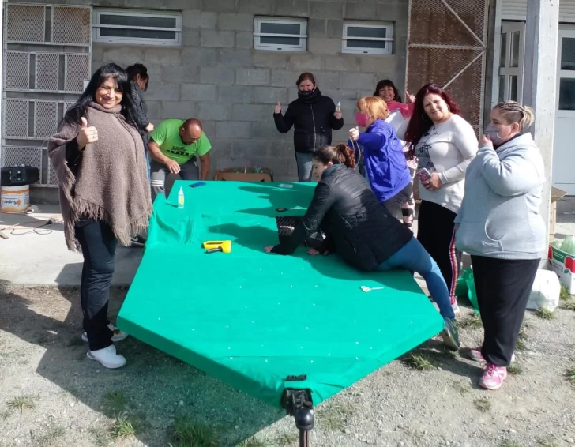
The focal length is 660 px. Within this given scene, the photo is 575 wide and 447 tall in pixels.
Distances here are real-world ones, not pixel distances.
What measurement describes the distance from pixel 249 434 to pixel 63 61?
18.2 feet

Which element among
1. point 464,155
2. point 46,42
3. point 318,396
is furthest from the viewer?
point 46,42

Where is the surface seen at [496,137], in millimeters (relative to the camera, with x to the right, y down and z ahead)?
(988, -409, 3125)

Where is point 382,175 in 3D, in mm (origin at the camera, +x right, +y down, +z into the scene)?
(622, -312, 4320)

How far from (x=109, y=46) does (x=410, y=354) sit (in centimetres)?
504

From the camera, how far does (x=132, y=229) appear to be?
3.35 m

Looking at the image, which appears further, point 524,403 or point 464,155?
point 464,155

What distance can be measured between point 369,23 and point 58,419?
223 inches

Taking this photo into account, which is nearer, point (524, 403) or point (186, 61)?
point (524, 403)

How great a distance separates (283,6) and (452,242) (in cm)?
424

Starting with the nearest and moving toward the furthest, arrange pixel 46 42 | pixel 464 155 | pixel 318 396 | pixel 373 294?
pixel 318 396, pixel 373 294, pixel 464 155, pixel 46 42

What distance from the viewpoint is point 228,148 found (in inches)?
285

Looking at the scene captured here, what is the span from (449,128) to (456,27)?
3.87 metres

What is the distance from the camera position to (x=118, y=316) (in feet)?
8.97

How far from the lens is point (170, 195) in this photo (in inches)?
193

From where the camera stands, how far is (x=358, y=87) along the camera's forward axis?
286 inches

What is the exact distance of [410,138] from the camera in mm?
3953

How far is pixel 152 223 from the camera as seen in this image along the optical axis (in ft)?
12.5

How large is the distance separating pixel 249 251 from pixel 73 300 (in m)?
1.50

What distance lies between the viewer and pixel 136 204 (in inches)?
130

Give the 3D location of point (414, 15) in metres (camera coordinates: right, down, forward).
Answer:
(1.36, -2.24, 7.11)

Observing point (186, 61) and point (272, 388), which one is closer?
point (272, 388)

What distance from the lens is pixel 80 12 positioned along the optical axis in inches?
274
